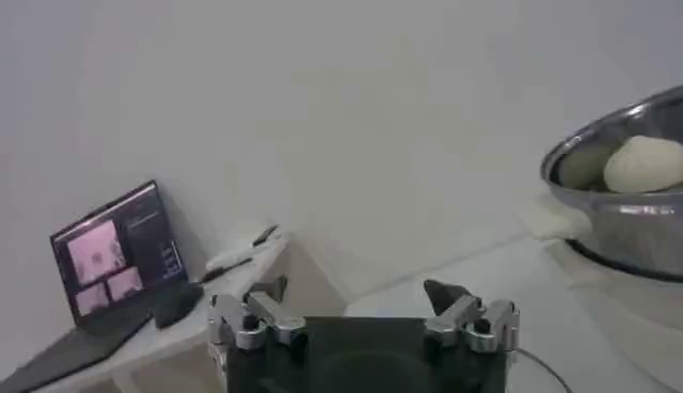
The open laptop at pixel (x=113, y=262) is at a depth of 34.1 in.
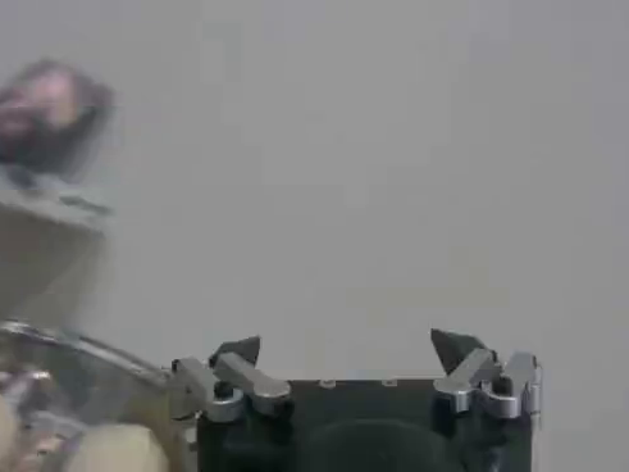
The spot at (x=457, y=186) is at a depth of 21.9 in.
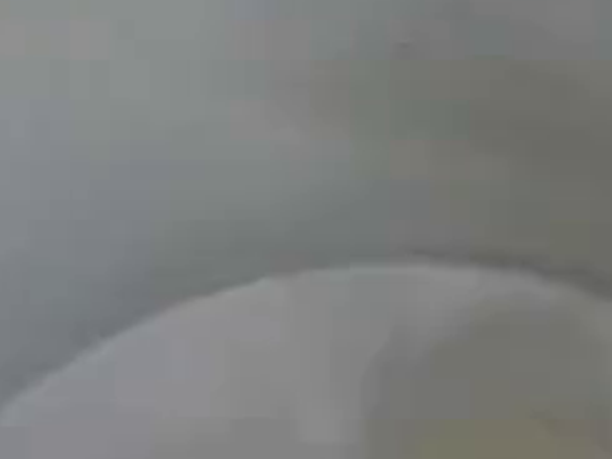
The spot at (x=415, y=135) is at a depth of 9.5 in.
